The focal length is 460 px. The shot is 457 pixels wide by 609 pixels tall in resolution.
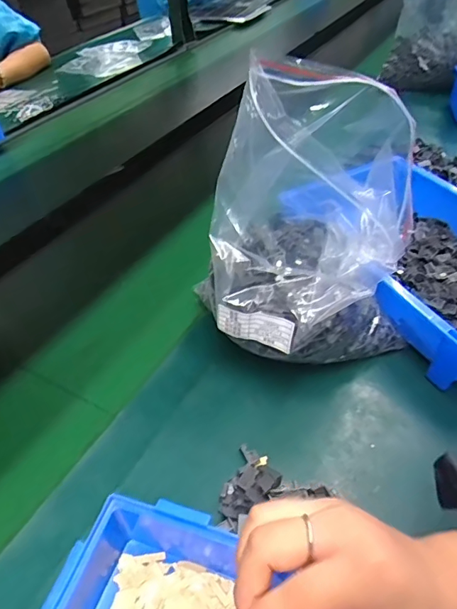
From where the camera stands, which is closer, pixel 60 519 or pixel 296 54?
pixel 60 519

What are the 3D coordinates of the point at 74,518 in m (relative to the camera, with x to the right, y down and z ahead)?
(-0.125, 0.174, 0.372)

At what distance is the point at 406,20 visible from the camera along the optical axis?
1028 millimetres

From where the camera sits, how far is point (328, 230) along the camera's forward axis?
45.8 cm

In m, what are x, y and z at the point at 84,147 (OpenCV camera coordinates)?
(-0.323, -0.350, 1.026)

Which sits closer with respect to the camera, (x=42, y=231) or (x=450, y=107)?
(x=42, y=231)

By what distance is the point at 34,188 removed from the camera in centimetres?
100.4

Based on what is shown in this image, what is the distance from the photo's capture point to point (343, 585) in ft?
0.663

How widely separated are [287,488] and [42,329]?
0.454 meters

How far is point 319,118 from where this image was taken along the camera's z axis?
385 millimetres

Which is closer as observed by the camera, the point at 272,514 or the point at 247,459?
the point at 272,514

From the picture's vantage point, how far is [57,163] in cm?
100.9

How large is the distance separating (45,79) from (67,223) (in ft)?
2.479

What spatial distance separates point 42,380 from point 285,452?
0.264 metres

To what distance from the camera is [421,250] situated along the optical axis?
555mm

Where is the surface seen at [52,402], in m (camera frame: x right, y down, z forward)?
(-0.179, 0.100, 0.467)

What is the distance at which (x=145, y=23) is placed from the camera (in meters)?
1.659

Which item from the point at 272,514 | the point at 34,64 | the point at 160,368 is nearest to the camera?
the point at 272,514

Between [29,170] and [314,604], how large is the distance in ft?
3.282

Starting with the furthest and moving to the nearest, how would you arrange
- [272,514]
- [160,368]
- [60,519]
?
[160,368] → [60,519] → [272,514]

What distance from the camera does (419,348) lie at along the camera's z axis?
0.475 meters

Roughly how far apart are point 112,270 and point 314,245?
0.332 metres

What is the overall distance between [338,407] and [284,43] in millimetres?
1770
